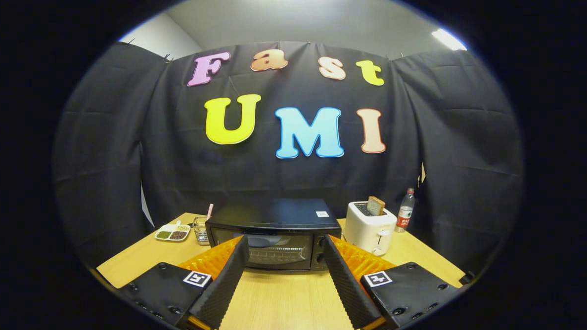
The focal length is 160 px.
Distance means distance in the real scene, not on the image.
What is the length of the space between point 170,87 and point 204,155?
0.756 meters

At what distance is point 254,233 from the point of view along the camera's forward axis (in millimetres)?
324

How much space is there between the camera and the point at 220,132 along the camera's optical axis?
2.697 feet

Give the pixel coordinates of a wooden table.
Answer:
[286,298]

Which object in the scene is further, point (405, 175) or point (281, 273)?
point (405, 175)

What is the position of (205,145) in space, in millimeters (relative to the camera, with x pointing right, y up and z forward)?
(-489, 131, 815)

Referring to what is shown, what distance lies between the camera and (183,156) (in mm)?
803

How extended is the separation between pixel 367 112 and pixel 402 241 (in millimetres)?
807

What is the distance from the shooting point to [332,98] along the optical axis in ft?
2.827

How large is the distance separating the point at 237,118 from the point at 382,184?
945 mm

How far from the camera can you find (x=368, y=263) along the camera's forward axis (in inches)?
3.25

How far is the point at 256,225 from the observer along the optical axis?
33.1 cm

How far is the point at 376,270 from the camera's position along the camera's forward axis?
0.071 m

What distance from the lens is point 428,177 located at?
2.330 ft

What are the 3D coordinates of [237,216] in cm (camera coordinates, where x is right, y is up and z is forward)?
(-14.5, -14.9, 38.0)

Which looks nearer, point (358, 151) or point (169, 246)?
point (169, 246)

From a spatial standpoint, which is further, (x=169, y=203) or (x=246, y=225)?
(x=169, y=203)

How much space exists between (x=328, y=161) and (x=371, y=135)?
328mm
